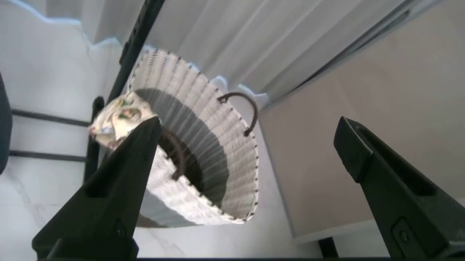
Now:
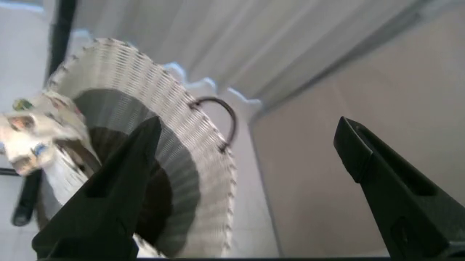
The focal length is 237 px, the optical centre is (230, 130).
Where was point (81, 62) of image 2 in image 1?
[140, 69]
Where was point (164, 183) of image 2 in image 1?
[195, 165]
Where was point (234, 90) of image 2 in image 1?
[244, 86]
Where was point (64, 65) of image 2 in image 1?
[134, 72]
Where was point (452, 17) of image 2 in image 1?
[433, 15]
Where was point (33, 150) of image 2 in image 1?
[129, 132]
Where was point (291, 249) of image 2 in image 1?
[301, 223]
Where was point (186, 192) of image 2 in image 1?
[215, 170]
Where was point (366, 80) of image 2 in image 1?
[362, 73]
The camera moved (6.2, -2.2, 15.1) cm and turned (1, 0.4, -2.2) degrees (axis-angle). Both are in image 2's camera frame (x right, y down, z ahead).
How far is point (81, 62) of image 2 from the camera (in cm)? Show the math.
Match in image 1: (140, 69)
Lens distortion: small
Corrected for the turn = (140, 69) rotated by (-1, -0.4, 2.2) degrees = (141, 70)
Parallax in x = 141 − 81 = 60 px
Pixels from centre = 141 − 230 = -89 px
Depth = (focal length × move right − pixels from centre × move ahead) / parallax = (237 × 6.2 − (-89) × 15.1) / 60 = (1469.4 − (-1343.9)) / 60 = 2813.3 / 60 = 46.9 cm
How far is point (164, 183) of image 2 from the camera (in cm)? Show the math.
Match in image 1: (195, 165)
Lens distortion: small
Corrected for the turn = (195, 165) rotated by (-1, -0.4, 2.2) degrees = (192, 168)
Parallax in x = 192 − 164 = 28 px
Pixels from centre = 192 − 230 = -38 px
Depth = (focal length × move right − pixels from centre × move ahead) / parallax = (237 × 6.2 − (-38) × 15.1) / 28 = (1469.4 − (-573.8)) / 28 = 2043.2 / 28 = 73.0 cm
